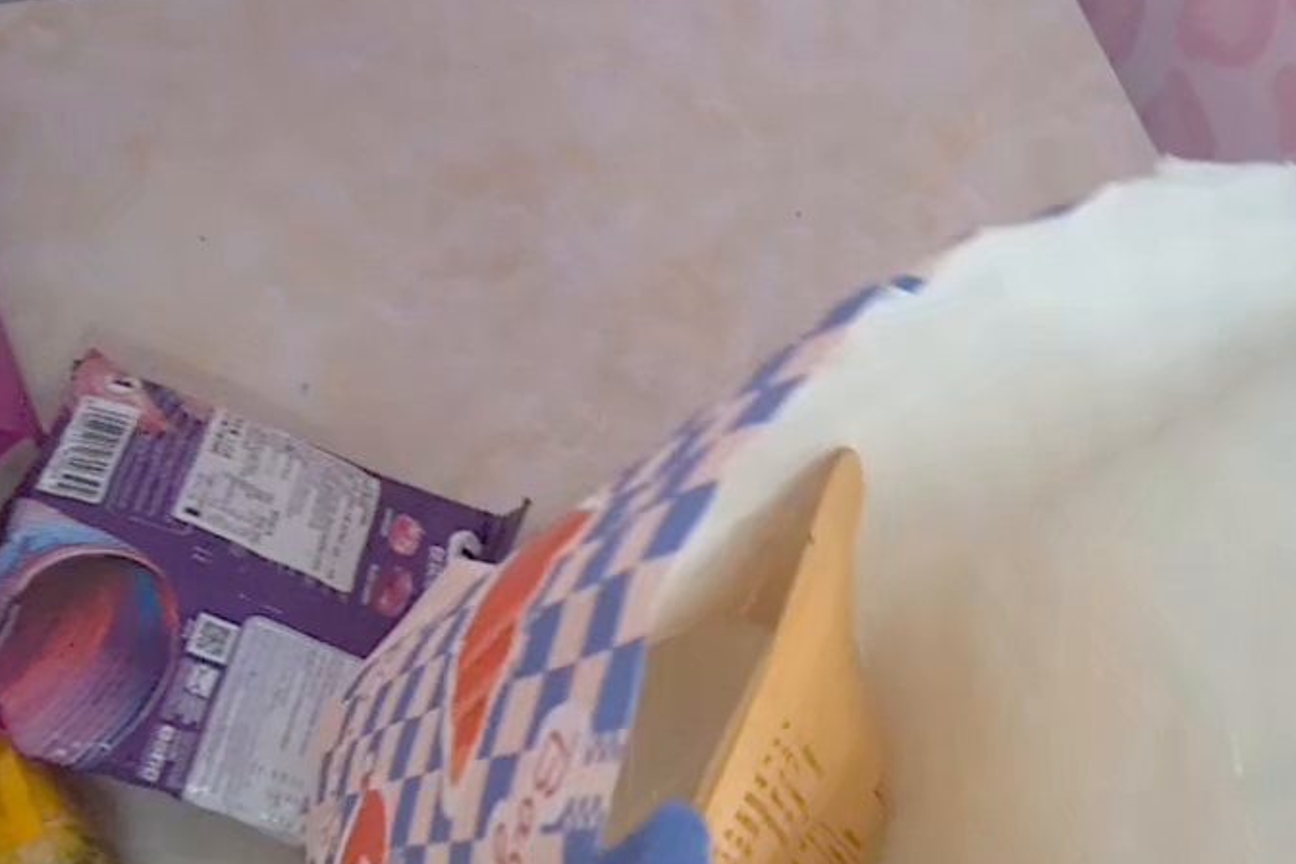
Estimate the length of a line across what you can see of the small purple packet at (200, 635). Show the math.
Physical size ~ 11.3 cm
Edge pixels: (147, 785), (275, 430)
Apparent size = sqrt((275 - 147)**2 + (785 - 430)**2) = 377 px
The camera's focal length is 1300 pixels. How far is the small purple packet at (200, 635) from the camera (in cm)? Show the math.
Depth = focal length * physical size / apparent size = 1300 * 11.3 / 377 = 39.0 cm
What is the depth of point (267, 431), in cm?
42.7
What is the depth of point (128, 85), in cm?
48.9
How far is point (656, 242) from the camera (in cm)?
54.0
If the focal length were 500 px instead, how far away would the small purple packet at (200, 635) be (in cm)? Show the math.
Depth = focal length * physical size / apparent size = 500 * 11.3 / 377 = 15.0 cm
